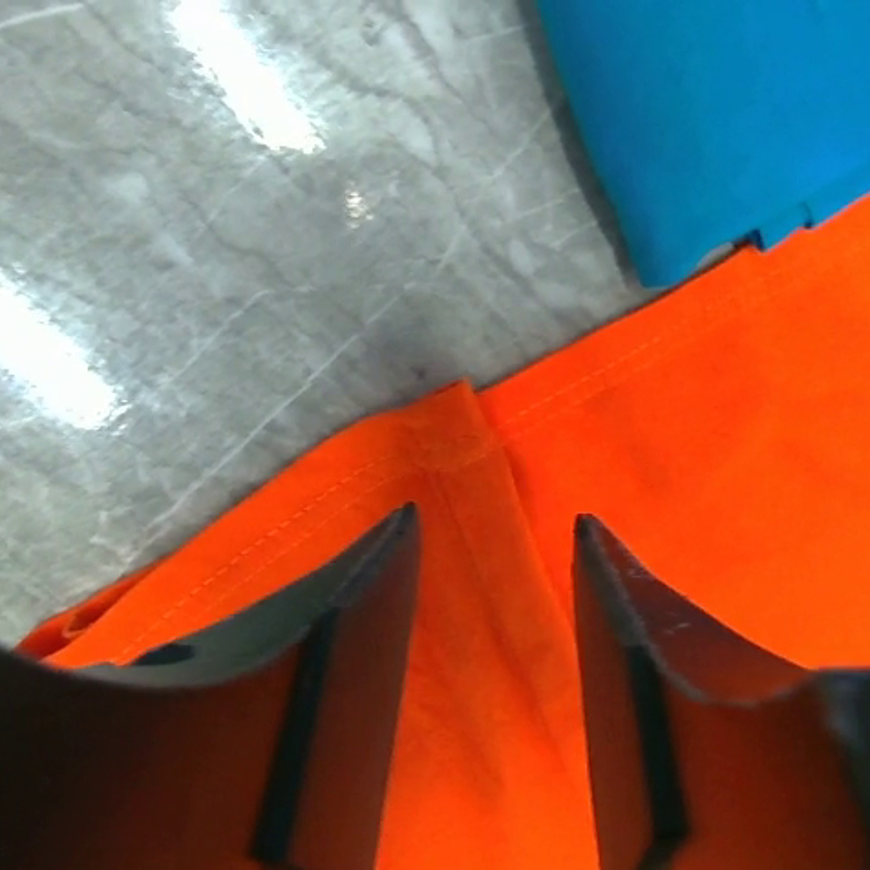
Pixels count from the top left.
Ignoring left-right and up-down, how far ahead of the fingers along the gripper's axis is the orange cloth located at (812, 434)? I'd say 0.067 meters.
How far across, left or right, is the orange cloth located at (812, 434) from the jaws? Maybe 0.097 meters to the right.
